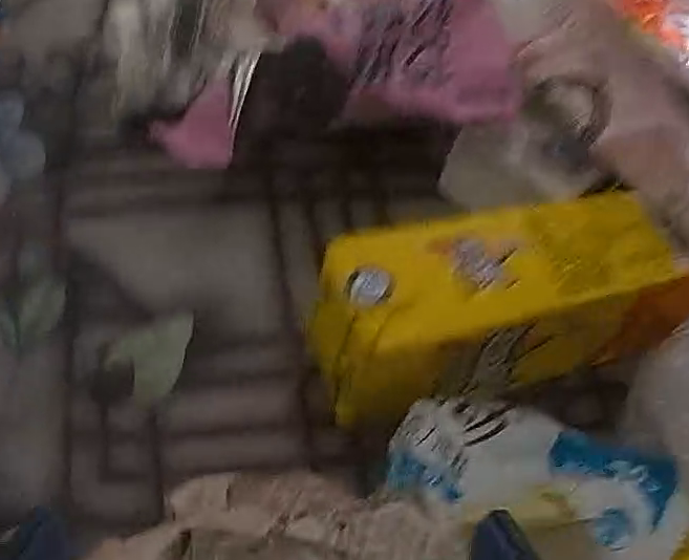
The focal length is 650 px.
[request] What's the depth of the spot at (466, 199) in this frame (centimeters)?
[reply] Roughly 25.8 centimeters.
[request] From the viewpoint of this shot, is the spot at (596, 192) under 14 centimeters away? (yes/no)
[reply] No.
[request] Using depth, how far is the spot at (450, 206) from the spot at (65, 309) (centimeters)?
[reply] Roughly 15.9 centimeters.
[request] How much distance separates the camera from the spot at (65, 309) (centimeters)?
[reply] Roughly 21.4 centimeters.
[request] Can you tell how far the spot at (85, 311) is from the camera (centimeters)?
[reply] Roughly 21.5 centimeters.
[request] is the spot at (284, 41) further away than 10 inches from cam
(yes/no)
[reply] No.
